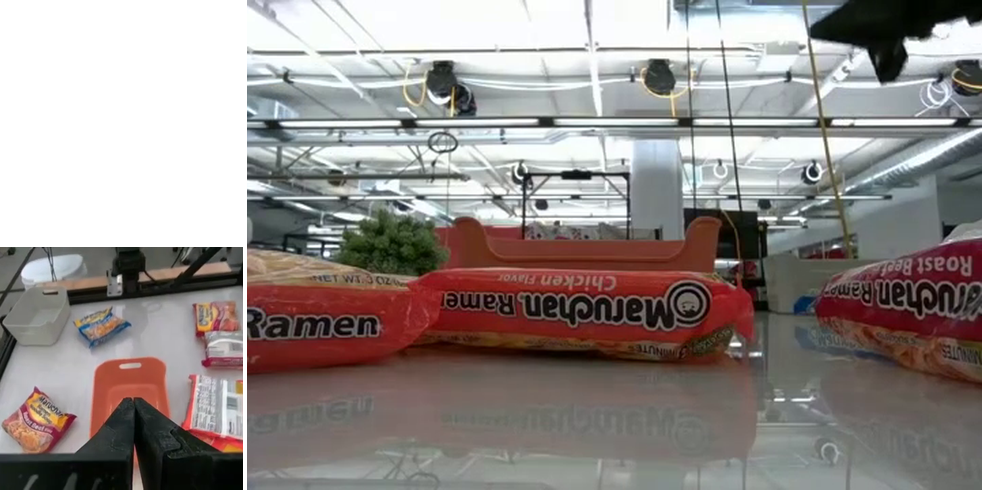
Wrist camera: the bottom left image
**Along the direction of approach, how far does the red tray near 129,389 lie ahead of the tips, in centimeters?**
approximately 35.9cm

